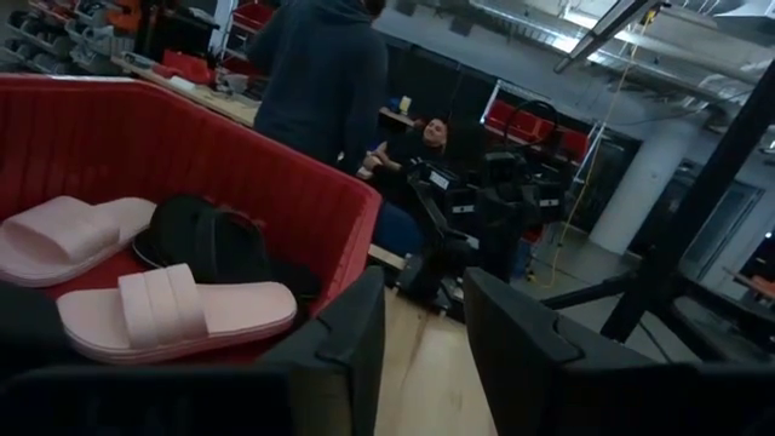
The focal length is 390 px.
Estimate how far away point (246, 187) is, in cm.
68.8
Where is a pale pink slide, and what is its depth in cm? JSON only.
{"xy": [65, 234], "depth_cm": 47.8}
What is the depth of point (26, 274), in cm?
44.5
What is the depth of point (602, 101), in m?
5.404
